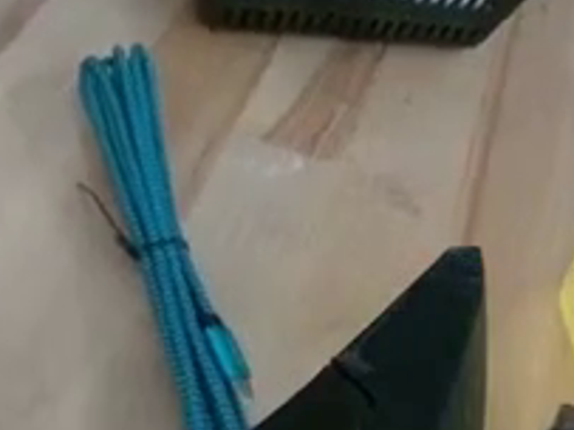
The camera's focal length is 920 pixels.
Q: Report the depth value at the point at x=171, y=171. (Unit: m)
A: 0.346 metres.
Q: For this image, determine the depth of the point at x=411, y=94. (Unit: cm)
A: 39.8 centimetres.
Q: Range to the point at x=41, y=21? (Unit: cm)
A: 37.3 centimetres.
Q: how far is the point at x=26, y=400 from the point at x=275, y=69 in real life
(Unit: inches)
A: 6.5 inches.
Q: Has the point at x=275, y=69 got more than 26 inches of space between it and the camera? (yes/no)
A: No.
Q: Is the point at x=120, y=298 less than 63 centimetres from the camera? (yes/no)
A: Yes.
